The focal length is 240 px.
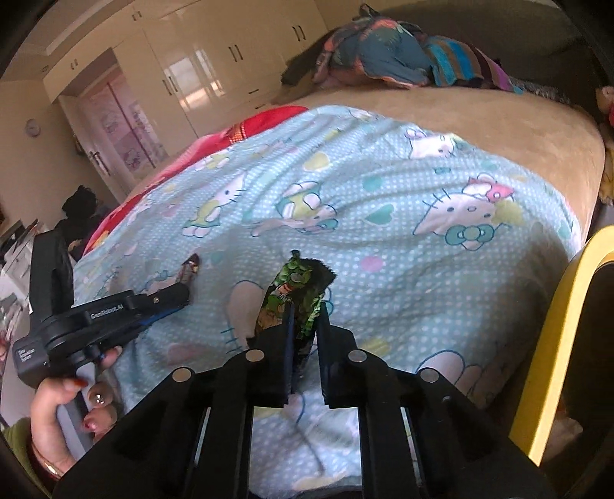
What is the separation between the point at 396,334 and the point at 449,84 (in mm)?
1003

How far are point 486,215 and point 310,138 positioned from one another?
33.1 cm

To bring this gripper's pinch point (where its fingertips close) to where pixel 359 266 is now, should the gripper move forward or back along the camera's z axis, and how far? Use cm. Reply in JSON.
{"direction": "forward", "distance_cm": 4.9}

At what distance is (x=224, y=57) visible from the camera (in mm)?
1830

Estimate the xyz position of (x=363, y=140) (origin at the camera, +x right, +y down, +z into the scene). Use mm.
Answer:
(85, -161, 309)

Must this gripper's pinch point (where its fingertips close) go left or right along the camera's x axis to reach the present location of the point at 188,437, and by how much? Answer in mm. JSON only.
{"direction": "left", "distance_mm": 35}

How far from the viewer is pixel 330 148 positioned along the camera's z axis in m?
0.311

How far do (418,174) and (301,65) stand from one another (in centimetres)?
147.1

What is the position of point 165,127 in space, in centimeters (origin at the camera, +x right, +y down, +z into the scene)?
(-156.8, -139.4, 203.2)

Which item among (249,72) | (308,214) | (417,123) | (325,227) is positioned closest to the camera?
(325,227)

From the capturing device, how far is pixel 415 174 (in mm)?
222

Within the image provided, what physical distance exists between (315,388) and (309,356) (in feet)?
0.065

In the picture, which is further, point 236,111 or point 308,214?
point 236,111

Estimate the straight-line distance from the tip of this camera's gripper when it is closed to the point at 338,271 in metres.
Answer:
0.061

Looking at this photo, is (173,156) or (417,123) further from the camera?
(173,156)

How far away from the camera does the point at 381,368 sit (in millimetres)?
71

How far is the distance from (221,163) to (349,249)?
43.9 cm

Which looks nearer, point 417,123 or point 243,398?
point 243,398

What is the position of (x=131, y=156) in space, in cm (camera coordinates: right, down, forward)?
(-257.7, -141.1, 258.3)

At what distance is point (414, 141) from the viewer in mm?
270

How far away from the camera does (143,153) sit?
8.717ft

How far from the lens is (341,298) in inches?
6.55

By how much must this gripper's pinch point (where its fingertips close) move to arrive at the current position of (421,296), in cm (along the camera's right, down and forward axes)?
(7.5, -0.8, 1.0)

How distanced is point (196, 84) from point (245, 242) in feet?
8.927

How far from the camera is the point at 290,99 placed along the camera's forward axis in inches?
50.97

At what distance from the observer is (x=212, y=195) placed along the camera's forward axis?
35.3 cm

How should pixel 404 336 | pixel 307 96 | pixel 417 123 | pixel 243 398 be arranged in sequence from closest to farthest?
pixel 243 398
pixel 404 336
pixel 417 123
pixel 307 96
